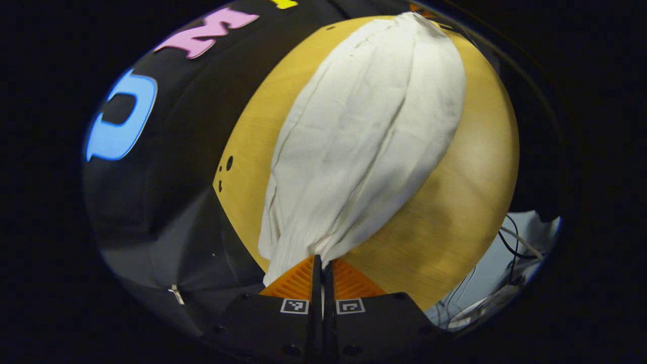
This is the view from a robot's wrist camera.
In this photo, of the spot at (442,243) and the spot at (197,106), the more distant one is the spot at (197,106).
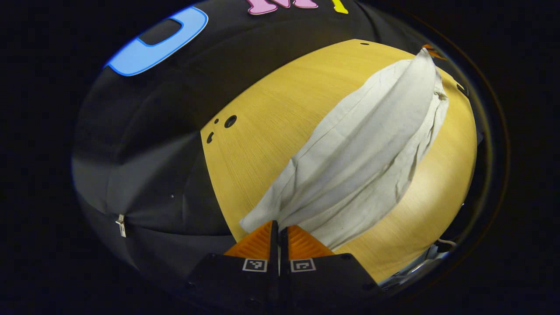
In this photo, of the pale cream trousers at (358,153) and the spot at (299,78), the more distant one is the spot at (299,78).
